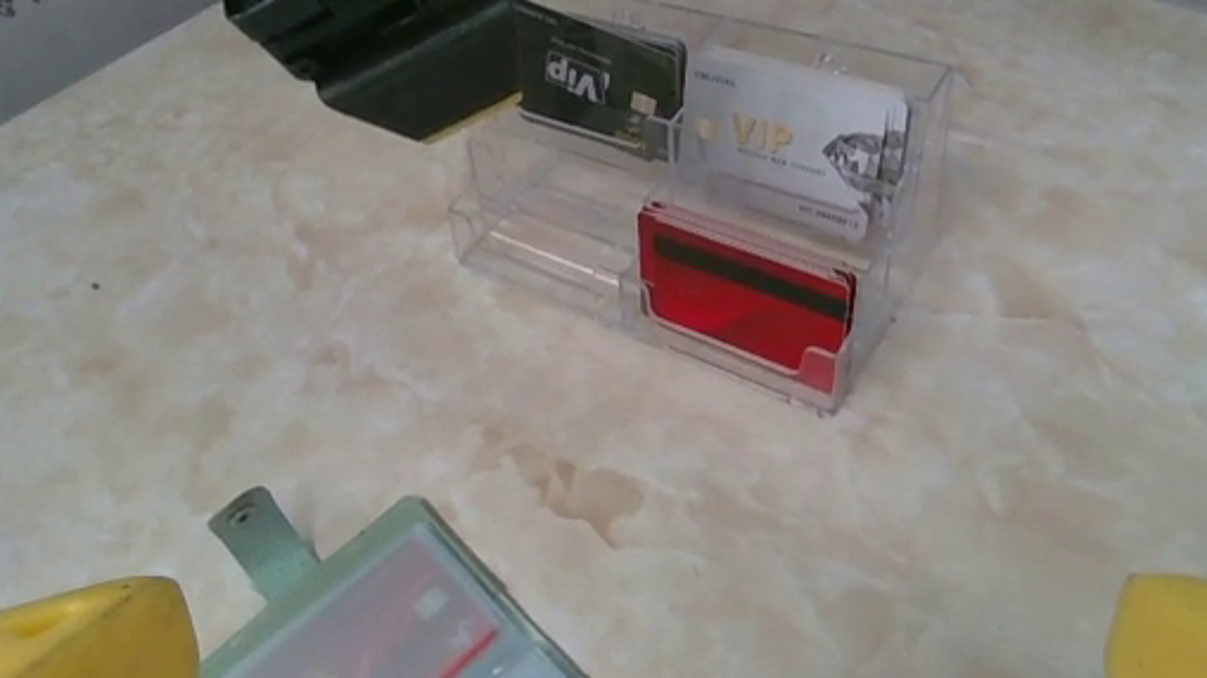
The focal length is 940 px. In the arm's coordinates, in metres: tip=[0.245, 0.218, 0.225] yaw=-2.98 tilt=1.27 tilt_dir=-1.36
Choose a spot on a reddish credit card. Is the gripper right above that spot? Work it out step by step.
Reddish credit card: at (719, 290)
Going straight down, the gripper lands: below the image
Error right in the image ≈ 0.003 m
Error up in the image ≈ 0.218 m
Image right, in the arm's axes = (cos(yaw), sin(yaw)) = (cos(-2.98), sin(-2.98)) = (-0.987, -0.161)
Image up, in the arm's axes = (-sin(yaw), cos(yaw)) = (0.161, -0.987)
Move = error right * image right + error up * image up = 0.003 * (-0.987, -0.161) + 0.218 * (0.161, -0.987) = (0.032, -0.216) m
Target = tip + move = (0.245, 0.218) + (0.032, -0.216) = (0.277, 0.002) m
Length of the move = sqrt(0.032^2 + (-0.216)^2) = 0.218 m
Lined up (within 0.02 m)? 0.218 >= 0.02, so no
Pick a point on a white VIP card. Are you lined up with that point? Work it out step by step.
White VIP card: at (814, 141)
Going straight down, the gripper lands: below the image
Error right in the image ≈ 0.046 m
Error up in the image ≈ 0.249 m
Image right, in the arm's axes = (cos(yaw), sin(yaw)) = (cos(-2.98), sin(-2.98)) = (-0.987, -0.161)
Image up, in the arm's axes = (-sin(yaw), cos(yaw)) = (0.161, -0.987)
Move = error right * image right + error up * image up = 0.046 * (-0.987, -0.161) + 0.249 * (0.161, -0.987) = (-0.005, -0.253) m
Target = tip + move = (0.245, 0.218) + (-0.005, -0.253) = (0.240, -0.035) m
Length of the move = sqrt((-0.005)^2 + (-0.253)^2) = 0.253 m
Lined up (within 0.02 m)? 0.253 >= 0.02, so no
